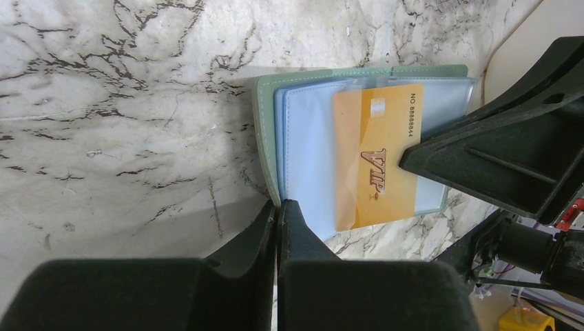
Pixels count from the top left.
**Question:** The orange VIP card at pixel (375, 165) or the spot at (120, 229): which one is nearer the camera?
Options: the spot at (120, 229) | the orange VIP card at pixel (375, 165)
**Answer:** the spot at (120, 229)

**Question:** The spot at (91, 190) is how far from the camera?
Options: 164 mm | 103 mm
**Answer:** 103 mm

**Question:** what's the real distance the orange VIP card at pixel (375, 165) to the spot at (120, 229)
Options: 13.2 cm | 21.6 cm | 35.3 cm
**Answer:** 13.2 cm

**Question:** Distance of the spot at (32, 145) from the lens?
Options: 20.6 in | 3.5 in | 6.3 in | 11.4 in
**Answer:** 3.5 in

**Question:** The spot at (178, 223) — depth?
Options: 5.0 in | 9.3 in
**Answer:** 5.0 in

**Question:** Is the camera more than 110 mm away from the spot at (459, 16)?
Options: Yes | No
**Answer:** Yes

